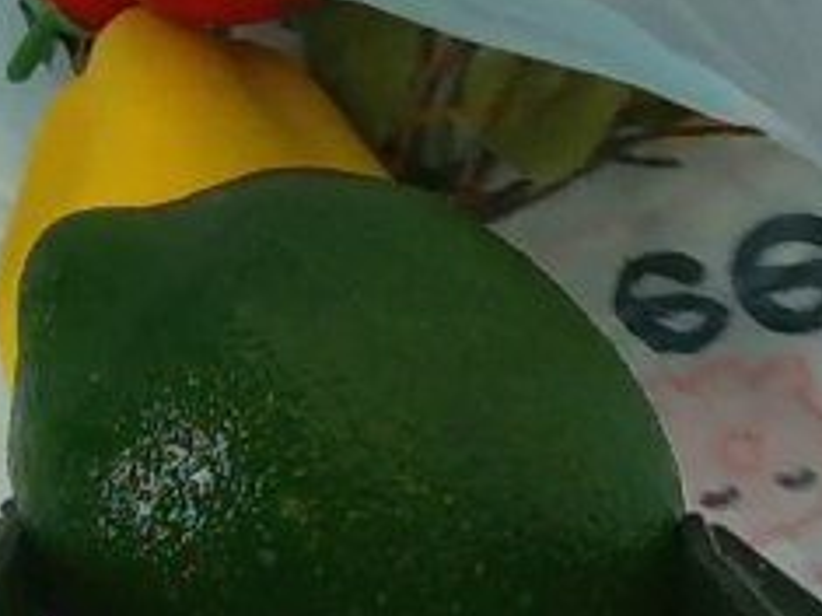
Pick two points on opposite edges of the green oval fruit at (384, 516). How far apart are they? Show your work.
Physical size ≈ 6.5 cm
Opposite edges: (22, 516), (680, 516)
Size in pixels = 680 − 22 = 658 px
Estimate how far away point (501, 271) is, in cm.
13.7
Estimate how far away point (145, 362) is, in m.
0.13
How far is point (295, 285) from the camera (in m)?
0.13
